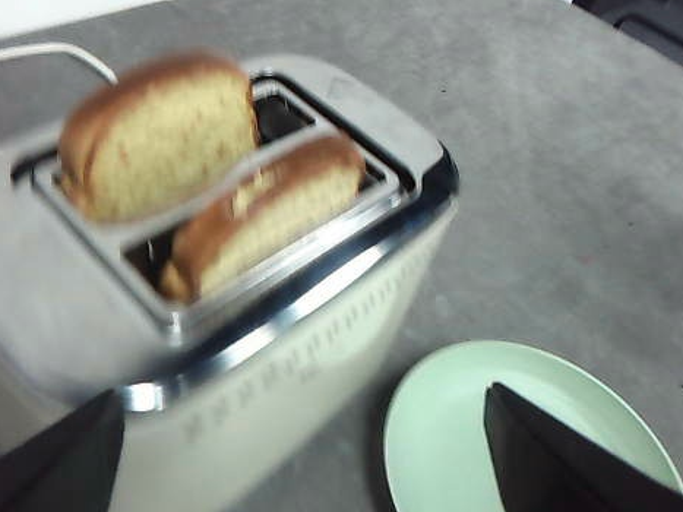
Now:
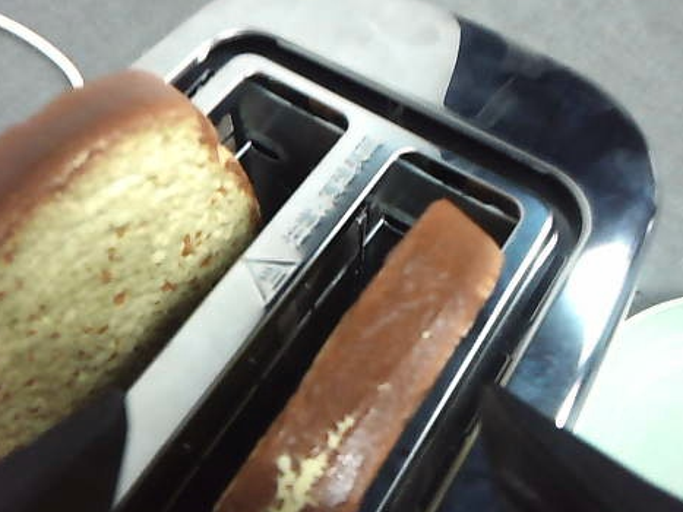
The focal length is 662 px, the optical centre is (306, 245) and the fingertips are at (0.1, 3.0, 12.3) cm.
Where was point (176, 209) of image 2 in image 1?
[223, 124]
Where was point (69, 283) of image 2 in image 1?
[173, 125]
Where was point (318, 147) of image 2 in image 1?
[296, 130]
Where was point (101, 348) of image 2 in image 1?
[166, 177]
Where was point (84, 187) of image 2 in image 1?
[197, 84]
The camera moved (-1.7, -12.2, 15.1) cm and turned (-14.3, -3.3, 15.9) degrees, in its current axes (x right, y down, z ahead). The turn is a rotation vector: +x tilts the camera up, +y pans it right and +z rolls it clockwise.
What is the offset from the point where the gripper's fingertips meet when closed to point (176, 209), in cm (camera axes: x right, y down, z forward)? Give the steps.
In image 1: (223, 124)
Lens distortion: small
With the camera's turn undone = (223, 124) rotated by (14.3, 3.3, -15.9) degrees = (200, -30)
Shift in y = -30 - 209 = -239 px
Pixels from centre = -30 - 245 = -275 px
Depth = (focal length * move down - pixels from centre * move ahead) / shift = (662 * (-12.2) - (-275) * 15.1) / (-239) = (-8076.4 - (-4152.5)) / (-239) = -3923.9 / (-239) = 16.4 cm
Right of the camera = (x - centre x) * depth / focal length = (176 - 306) * 16.4 / 662 = -3.2 cm
Down from the camera = (y - centre y) * depth / focal length = (209 - 245) * 16.4 / 662 = -0.9 cm
Offset = (right, down, depth) - fingertips = (-3.2, -0.9, 16.4) - (0.1, 3.0, 12.3) = (-3.3, -3.9, 4.1) cm
Between the fingers? no
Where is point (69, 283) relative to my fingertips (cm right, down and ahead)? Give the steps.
In image 1: (173, 125)
Lens distortion: small
With the camera's turn undone = (173, 125) rotated by (14.3, 3.3, -15.9) degrees = (151, -13)
Shift in y = -13 - 283 = -296 px
Pixels from centre = -13 - 245 = -258 px
Depth = (focal length * move down - pixels from centre * move ahead) / shift = (662 * (-12.2) - (-258) * 15.1) / (-296) = (-8076.4 - (-3895.8)) / (-296) = -4180.6 / (-296) = 14.1 cm
Right of the camera = (x - centre x) * depth / focal length = (69 - 306) * 14.1 / 662 = -5.0 cm
Down from the camera = (y - centre y) * depth / focal length = (283 - 245) * 14.1 / 662 = 0.8 cm
Offset = (right, down, depth) - fingertips = (-5.0, 0.8, 14.1) - (0.1, 3.0, 12.3) = (-5.1, -2.2, 1.8) cm
Between the fingers? no
